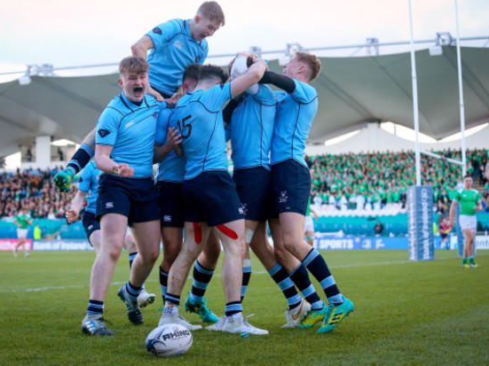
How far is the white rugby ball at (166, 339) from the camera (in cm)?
422.7
